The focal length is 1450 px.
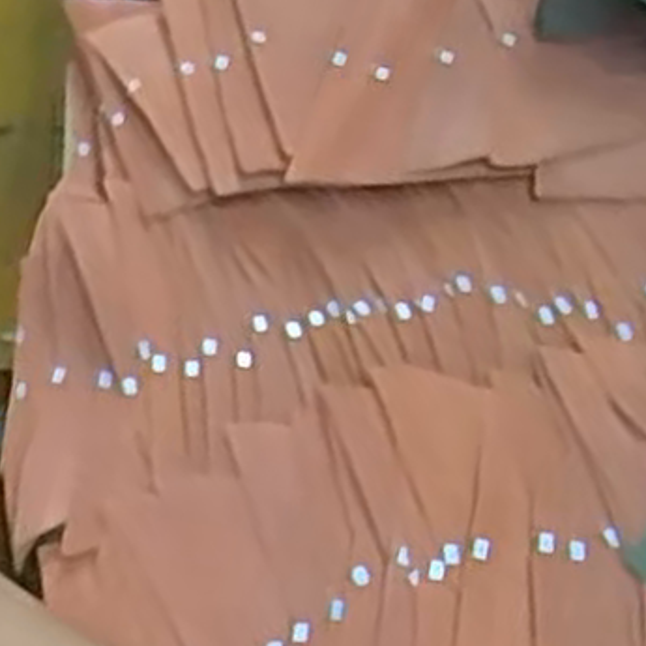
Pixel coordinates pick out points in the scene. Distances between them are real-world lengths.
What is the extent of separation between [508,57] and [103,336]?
0.773ft

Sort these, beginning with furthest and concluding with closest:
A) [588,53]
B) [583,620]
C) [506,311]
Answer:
[588,53]
[506,311]
[583,620]

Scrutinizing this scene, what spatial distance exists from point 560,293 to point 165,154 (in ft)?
0.657

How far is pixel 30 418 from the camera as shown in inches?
26.90

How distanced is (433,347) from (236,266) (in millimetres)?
102

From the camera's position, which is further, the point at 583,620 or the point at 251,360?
the point at 251,360

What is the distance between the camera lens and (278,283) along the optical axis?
65.8 cm

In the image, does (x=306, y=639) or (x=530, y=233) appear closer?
(x=306, y=639)

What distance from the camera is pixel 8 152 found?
69.42 inches

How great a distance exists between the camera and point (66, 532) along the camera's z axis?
63.9 centimetres

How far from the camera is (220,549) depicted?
618 mm

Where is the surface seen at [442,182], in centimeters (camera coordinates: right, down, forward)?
(5.4, -6.4, 65.3)

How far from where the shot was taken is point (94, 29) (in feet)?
2.567

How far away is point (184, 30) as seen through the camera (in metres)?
0.742

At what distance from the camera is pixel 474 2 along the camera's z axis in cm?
72.3

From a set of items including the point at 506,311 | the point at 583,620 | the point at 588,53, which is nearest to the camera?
the point at 583,620

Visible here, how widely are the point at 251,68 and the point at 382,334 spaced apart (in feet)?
0.504

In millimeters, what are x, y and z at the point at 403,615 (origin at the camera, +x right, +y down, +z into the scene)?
(32, 115, 577)

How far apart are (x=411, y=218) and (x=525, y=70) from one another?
4.00 inches

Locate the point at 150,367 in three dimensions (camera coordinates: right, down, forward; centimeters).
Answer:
(-7.8, 2.0, 66.5)

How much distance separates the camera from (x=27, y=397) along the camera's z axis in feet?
2.255

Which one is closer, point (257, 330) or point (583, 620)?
point (583, 620)

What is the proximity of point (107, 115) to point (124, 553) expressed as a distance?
228 millimetres
